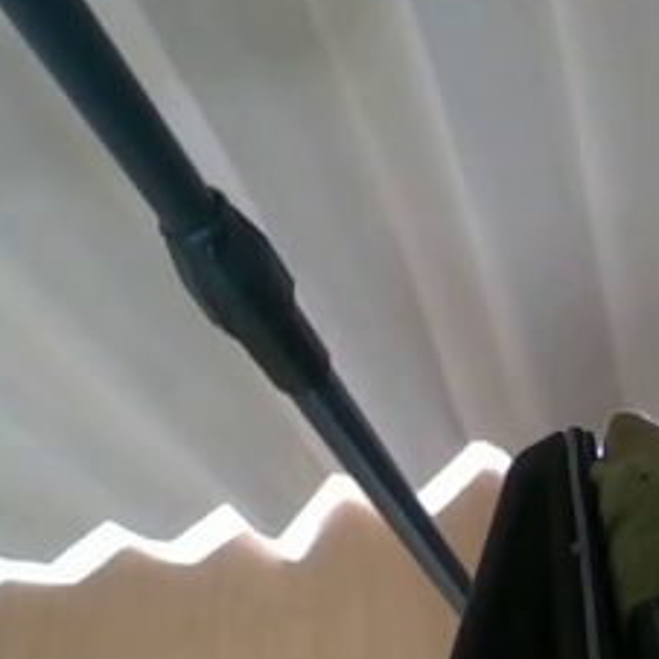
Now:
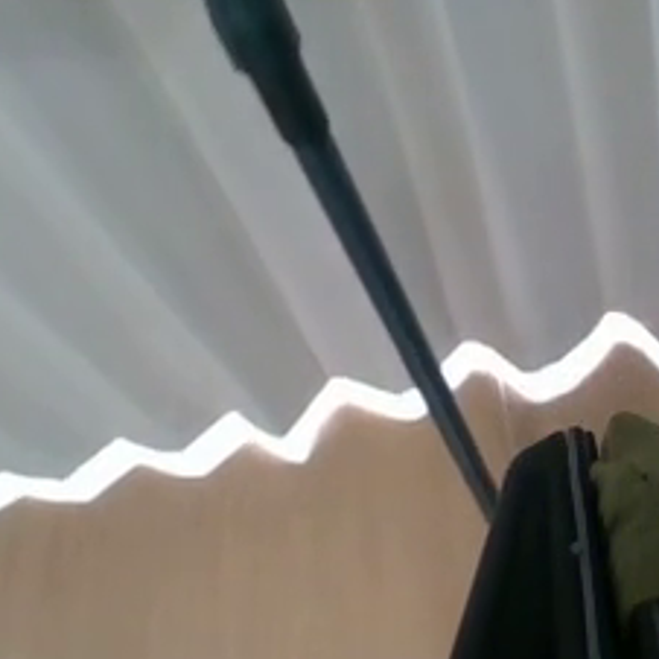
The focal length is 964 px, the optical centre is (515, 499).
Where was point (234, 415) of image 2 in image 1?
[228, 508]
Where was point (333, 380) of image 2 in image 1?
[333, 477]
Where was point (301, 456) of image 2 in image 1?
[300, 550]
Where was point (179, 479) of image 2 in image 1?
[170, 565]
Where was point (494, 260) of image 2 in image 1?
[505, 358]
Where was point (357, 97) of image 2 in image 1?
[356, 203]
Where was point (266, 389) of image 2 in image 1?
[263, 487]
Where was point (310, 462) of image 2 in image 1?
[310, 560]
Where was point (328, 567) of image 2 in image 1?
out of view
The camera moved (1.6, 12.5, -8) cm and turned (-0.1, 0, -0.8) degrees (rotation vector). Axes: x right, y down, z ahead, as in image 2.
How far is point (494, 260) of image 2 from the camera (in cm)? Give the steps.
In image 1: (505, 358)
Lens distortion: small
With the camera's turn undone = (505, 358) rotated by (0.1, 0, 0.8) degrees = (507, 356)
Parallax in y = 356 - 260 = 96 px
Pixels from centre = 356 - 499 = -143 px
Depth = (focal length * move down - pixels from centre * move ahead) / parallax = (964 * 12.5 - (-143) * (-8)) / 96 = (12050 - 1144) / 96 = 10906 / 96 = 113.6 cm
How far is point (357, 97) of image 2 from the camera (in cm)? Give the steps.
In image 1: (356, 203)
Lens distortion: small
With the camera's turn undone = (356, 203) rotated by (0.1, 0, 0.8) degrees = (360, 199)
Parallax in y = 199 - 97 = 102 px
Pixels from centre = 199 - 499 = -300 px
Depth = (focal length * move down - pixels from centre * move ahead) / parallax = (964 * 12.5 - (-300) * (-8)) / 102 = (12050 - 2400) / 102 = 9650 / 102 = 94.6 cm
